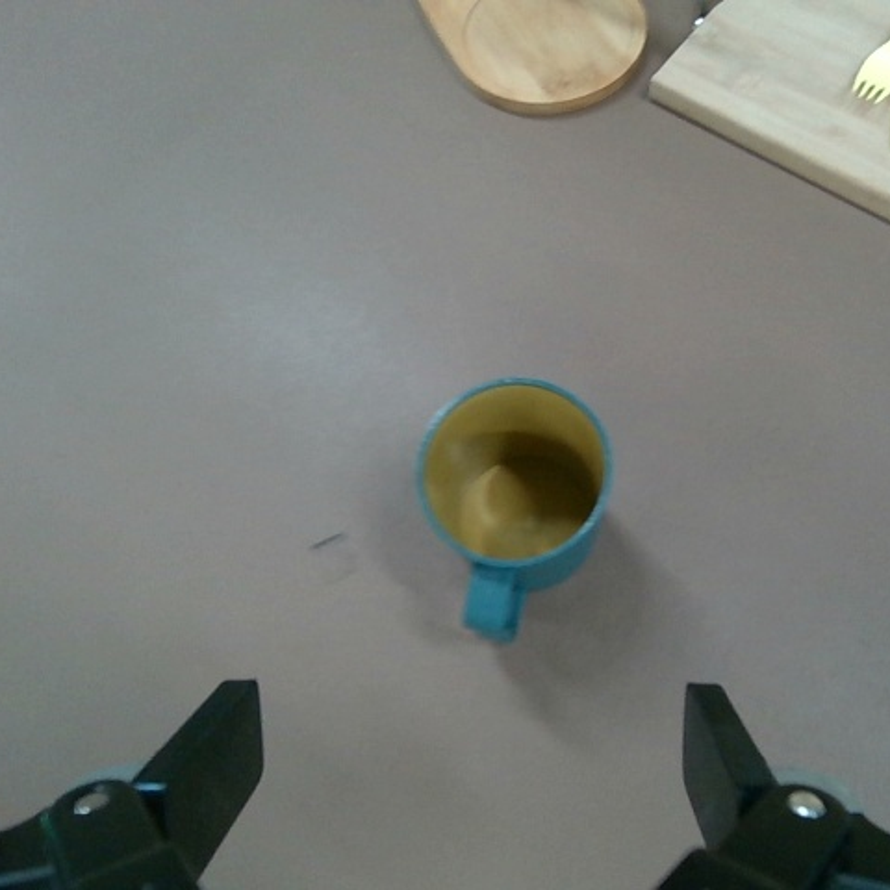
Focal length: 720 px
**The cup @ (514, 462): offset from the fingertips, in the hand frame?
A. right by 8mm, down by 37mm and forward by 235mm
B. right by 8mm, up by 37mm and forward by 235mm**
B

**Distance between end-effector fingertips and the handle @ (497, 594)?
A. 132mm
B. 259mm
C. 185mm**
A

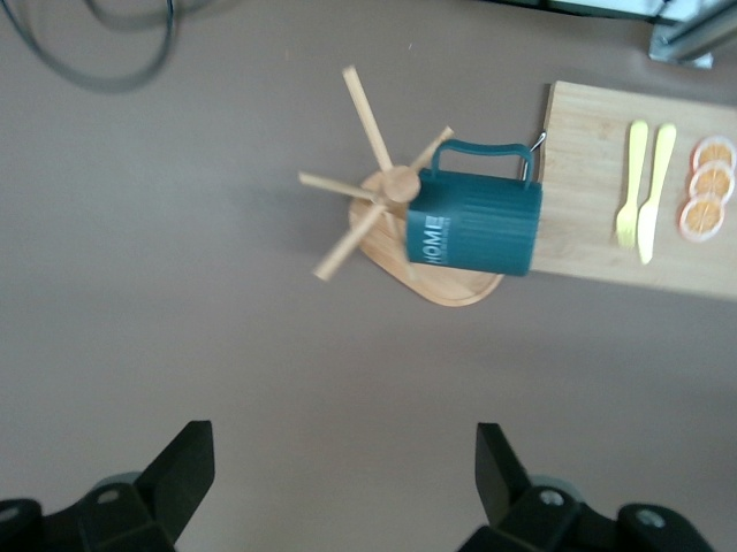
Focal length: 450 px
**The teal-green cup @ (469, 221): offset from the fingertips, in the hand frame?
A. right by 81mm, up by 91mm and forward by 169mm
B. right by 81mm, down by 91mm and forward by 169mm
C. left by 81mm, up by 91mm and forward by 169mm
D. left by 81mm, down by 91mm and forward by 169mm**
A

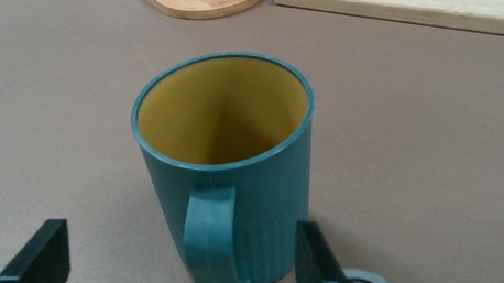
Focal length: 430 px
**The cup @ (222, 121): offset from the fingertips, in the hand frame?
A. right by 19mm, up by 34mm and forward by 91mm
B. right by 19mm, down by 34mm and forward by 91mm**
A

